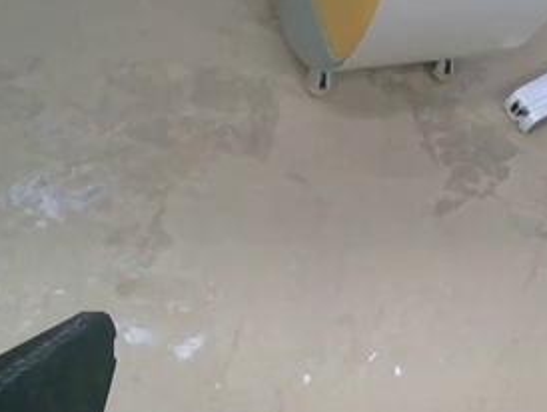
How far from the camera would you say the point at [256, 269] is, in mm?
599 millimetres
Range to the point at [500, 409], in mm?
590 millimetres
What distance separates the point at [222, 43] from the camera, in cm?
67.8 centimetres
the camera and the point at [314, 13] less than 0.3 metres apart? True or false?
false
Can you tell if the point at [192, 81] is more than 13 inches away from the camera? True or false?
true
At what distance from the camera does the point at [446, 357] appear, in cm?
59.9 centimetres
